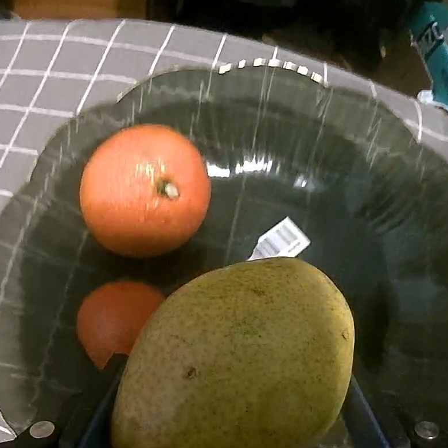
the big orange at (x=143, y=194) measured width: 6cm
farther from camera (the large green-yellow mango at (x=236, y=375) vs the big orange at (x=143, y=194)): the big orange
